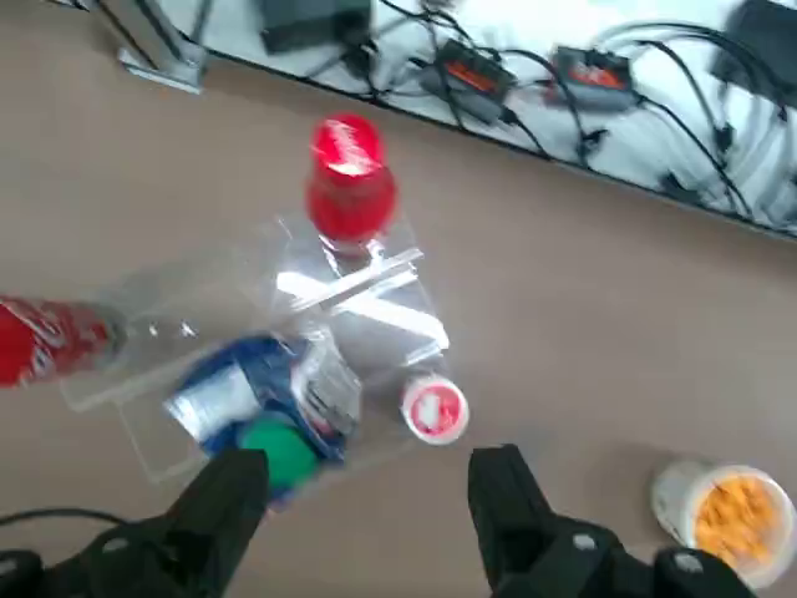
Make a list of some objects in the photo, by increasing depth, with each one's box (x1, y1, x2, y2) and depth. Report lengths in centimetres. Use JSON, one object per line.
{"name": "red coca-cola bottle", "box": [308, 115, 397, 257], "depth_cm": 20.5}
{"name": "red coca-cola bottle", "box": [0, 295, 125, 387], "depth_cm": 25.7}
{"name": "small white red container", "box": [402, 375, 469, 445], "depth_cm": 41.5}
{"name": "cup of orange snacks", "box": [651, 460, 797, 589], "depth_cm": 49.4}
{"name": "black power adapter", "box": [418, 40, 517, 125], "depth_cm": 51.9}
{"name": "clear plastic bag", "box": [115, 217, 448, 483], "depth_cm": 52.3}
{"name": "black power adapter", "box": [544, 46, 638, 113], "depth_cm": 52.7}

